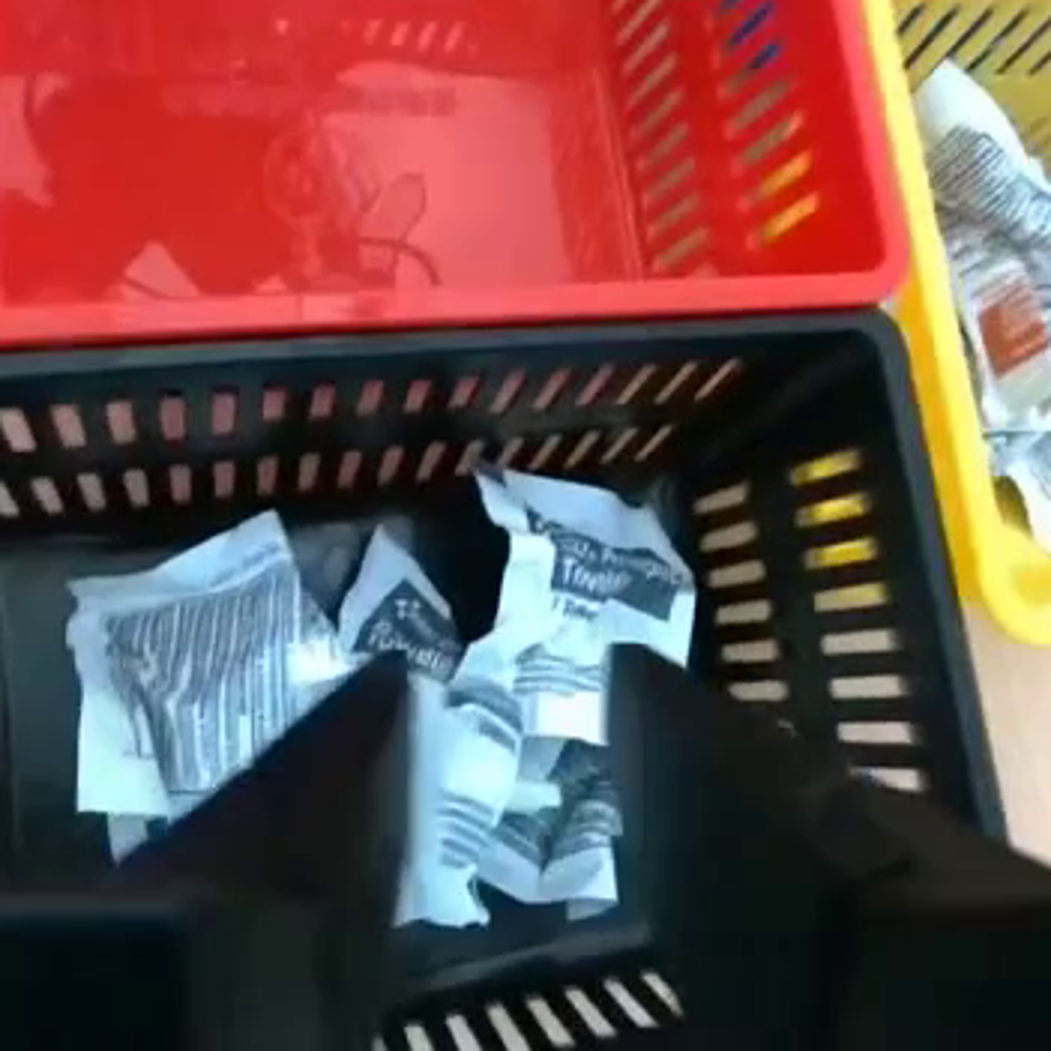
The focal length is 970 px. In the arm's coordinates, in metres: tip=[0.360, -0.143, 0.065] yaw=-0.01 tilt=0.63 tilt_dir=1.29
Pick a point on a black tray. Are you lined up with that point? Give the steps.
Black tray: at (348, 396)
Where the gripper would land, going straight down: (427, 705)
Offset right in the picture ≈ -0.015 m
Offset up in the picture ≈ 0.040 m
Picture right, in the arm's axes = (cos(yaw), sin(yaw)) = (cos(-0.01), sin(-0.01)) = (1.000, -0.010)
Picture up, in the arm's axes = (-sin(yaw), cos(yaw)) = (0.010, 1.000)
Move = offset right × picture right + offset up × picture up = -0.015 × (1.000, -0.010) + 0.040 × (0.010, 1.000) = (-0.015, 0.040) m
Target = tip + move = (0.360, -0.143) + (-0.015, 0.040) = (0.345, -0.103) m
Distance to move = √((-0.015)² + 0.040²) = 0.043 m
Lined up (within 0.02 m)? 0.043 ≥ 0.02, so no
